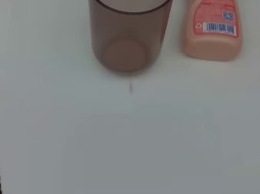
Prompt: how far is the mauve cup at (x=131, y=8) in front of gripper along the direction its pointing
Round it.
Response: 10 in.

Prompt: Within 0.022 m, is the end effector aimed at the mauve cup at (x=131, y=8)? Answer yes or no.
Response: No.

